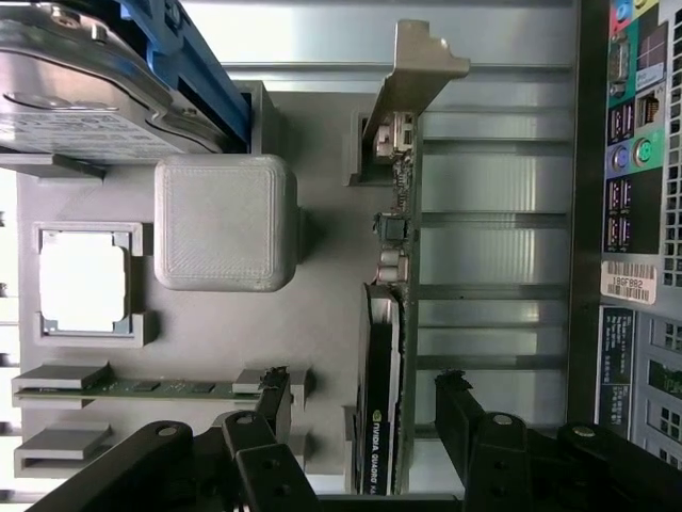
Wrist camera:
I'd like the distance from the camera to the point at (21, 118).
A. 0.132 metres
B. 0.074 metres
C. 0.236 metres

A. 0.132 metres

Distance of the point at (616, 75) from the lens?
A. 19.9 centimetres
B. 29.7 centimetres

A. 19.9 centimetres

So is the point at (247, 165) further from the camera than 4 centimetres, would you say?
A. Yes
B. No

A. Yes

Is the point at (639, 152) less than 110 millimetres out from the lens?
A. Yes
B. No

B. No

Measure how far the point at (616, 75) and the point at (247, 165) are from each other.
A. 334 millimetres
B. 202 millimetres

B. 202 millimetres

